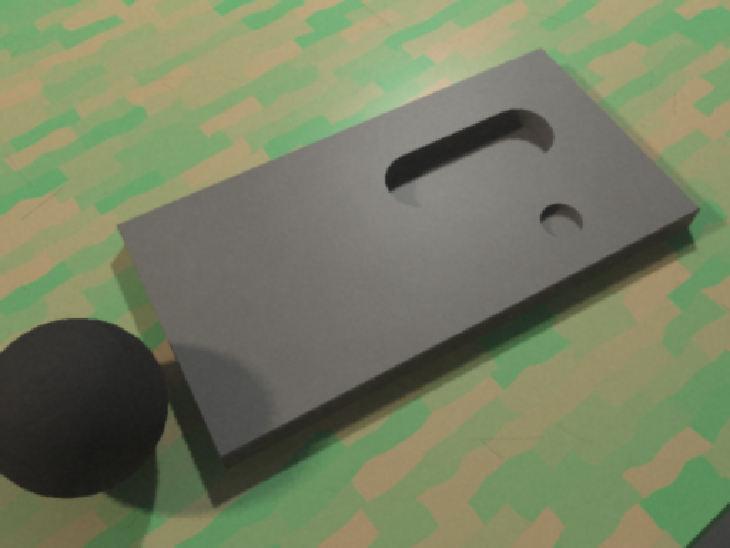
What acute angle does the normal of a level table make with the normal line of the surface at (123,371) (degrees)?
Around 49 deg.
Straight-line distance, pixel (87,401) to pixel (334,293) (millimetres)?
Around 97 millimetres.
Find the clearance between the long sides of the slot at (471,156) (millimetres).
Around 29 millimetres.
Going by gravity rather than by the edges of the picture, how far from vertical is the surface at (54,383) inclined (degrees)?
Around 80 deg.
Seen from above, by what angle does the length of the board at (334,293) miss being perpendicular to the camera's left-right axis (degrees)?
Around 62 deg.
